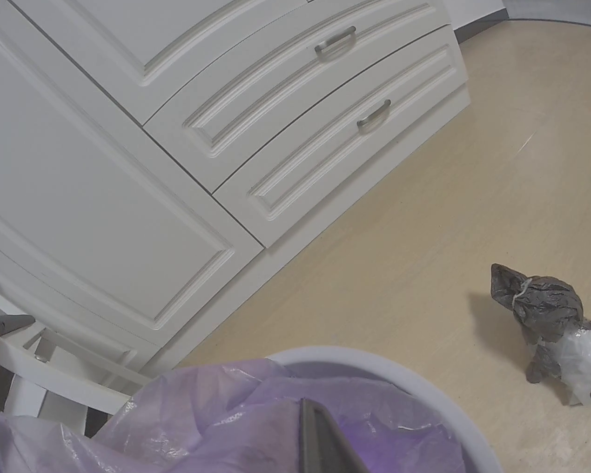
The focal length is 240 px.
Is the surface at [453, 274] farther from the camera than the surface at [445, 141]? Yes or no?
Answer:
No.
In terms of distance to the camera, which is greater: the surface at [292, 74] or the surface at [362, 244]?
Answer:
The surface at [362, 244].
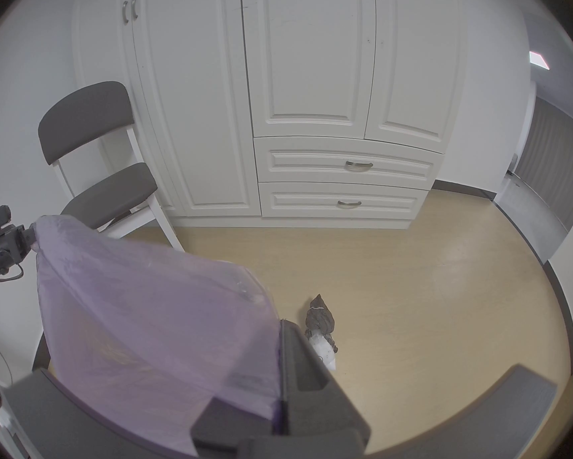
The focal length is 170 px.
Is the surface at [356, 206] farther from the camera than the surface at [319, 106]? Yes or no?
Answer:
Yes.
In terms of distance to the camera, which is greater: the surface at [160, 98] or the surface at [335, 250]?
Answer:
The surface at [335, 250].
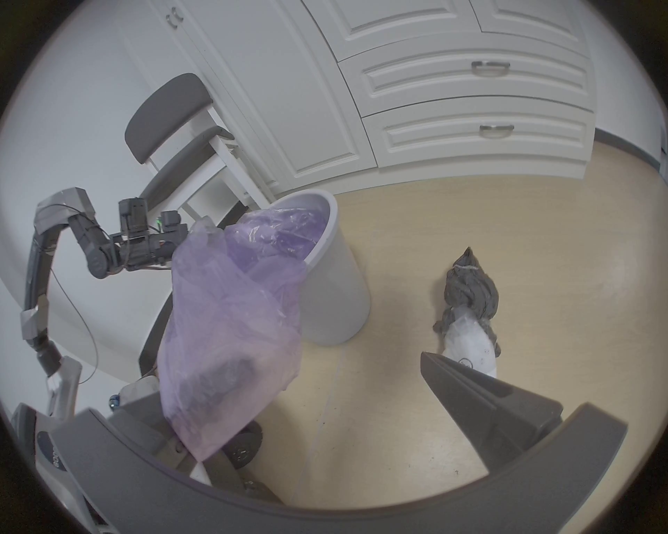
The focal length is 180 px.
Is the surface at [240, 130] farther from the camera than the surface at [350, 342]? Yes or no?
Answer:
Yes.
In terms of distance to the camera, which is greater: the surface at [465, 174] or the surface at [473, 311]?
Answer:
The surface at [465, 174].
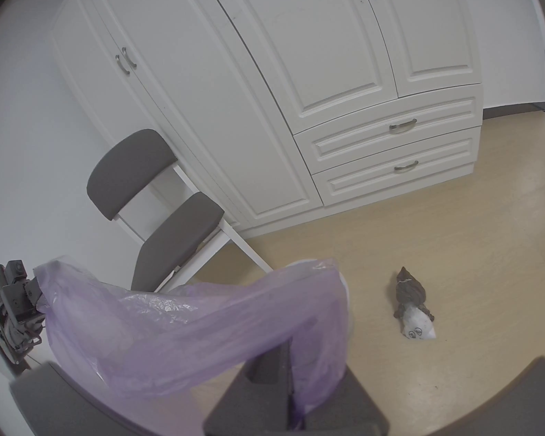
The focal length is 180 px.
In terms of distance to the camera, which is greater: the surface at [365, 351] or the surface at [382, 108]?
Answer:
The surface at [382, 108].
